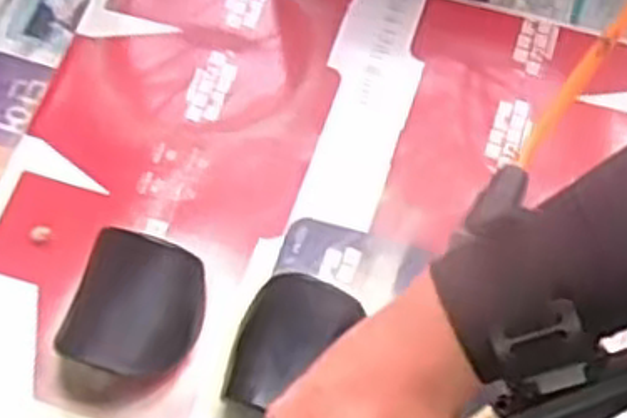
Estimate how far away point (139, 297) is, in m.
0.685
